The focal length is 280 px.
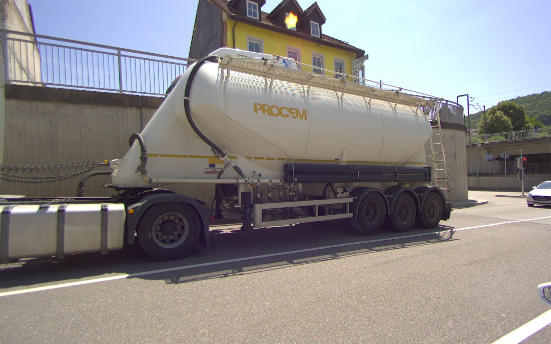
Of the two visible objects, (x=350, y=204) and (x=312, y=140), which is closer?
(x=312, y=140)

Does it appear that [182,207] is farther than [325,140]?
No

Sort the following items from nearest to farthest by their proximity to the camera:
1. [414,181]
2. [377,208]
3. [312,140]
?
1. [312,140]
2. [377,208]
3. [414,181]

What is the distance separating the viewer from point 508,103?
69.3 meters

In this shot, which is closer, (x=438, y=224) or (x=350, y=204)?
(x=350, y=204)

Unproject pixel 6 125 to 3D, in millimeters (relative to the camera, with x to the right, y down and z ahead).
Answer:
(-5025, -863, 5245)

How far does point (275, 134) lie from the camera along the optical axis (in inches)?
228

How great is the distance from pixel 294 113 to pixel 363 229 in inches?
151

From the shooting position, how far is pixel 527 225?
8.89 meters

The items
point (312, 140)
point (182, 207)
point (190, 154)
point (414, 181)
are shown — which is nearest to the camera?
point (182, 207)

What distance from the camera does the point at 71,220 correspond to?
13.3 ft

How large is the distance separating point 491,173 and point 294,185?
4280 cm

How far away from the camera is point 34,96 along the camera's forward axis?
18.8 ft

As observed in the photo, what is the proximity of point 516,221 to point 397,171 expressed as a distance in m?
5.42

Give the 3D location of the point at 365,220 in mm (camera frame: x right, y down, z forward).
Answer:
(2273, 1150, 7295)

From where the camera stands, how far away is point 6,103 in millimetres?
5121

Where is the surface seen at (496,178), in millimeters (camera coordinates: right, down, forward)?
(29555, 564, 38210)

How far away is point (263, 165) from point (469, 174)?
43.2 meters

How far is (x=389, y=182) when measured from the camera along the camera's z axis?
8.27 m

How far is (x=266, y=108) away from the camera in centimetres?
563

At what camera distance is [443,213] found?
29.2ft

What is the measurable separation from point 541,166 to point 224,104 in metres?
57.0

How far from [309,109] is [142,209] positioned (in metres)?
3.81
